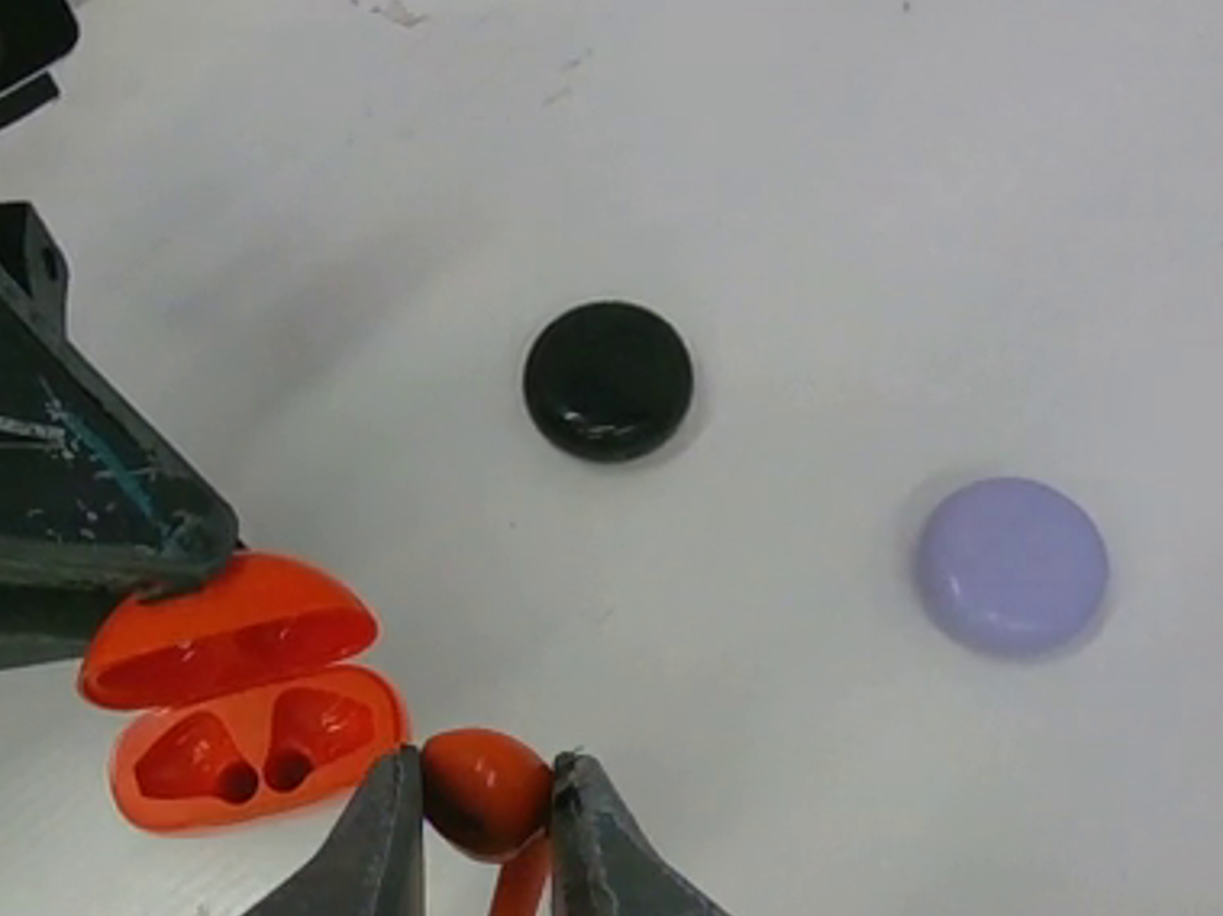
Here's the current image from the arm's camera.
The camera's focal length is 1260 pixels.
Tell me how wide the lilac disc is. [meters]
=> 0.048 m.
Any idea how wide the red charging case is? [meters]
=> 0.040 m.
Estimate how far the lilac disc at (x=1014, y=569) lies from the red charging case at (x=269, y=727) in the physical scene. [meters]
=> 0.215 m.
